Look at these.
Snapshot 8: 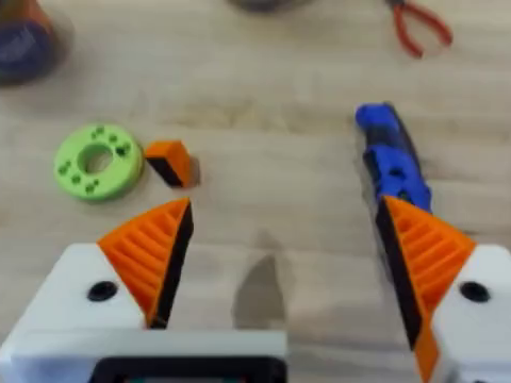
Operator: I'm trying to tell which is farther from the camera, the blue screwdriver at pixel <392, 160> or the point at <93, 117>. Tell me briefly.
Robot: The point at <93, 117>.
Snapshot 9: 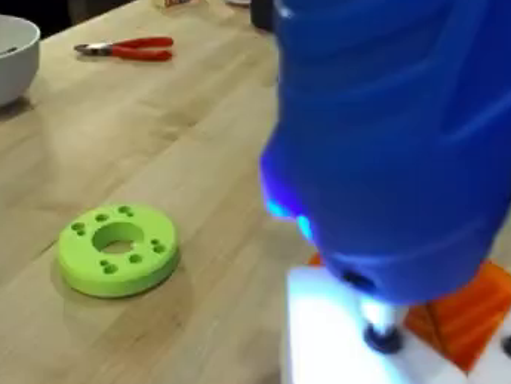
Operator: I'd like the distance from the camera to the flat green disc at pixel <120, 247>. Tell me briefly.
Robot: 42cm from the camera.
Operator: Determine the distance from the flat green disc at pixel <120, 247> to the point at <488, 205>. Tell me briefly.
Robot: approx 35cm
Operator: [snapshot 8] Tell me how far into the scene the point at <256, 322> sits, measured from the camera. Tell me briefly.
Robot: It's about 38cm away.
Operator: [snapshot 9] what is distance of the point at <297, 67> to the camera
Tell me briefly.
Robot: About 11cm from the camera.
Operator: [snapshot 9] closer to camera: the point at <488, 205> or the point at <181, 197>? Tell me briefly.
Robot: The point at <488, 205>, by the look of it.
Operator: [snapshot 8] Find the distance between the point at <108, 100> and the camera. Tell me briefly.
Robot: Its depth is about 48cm.
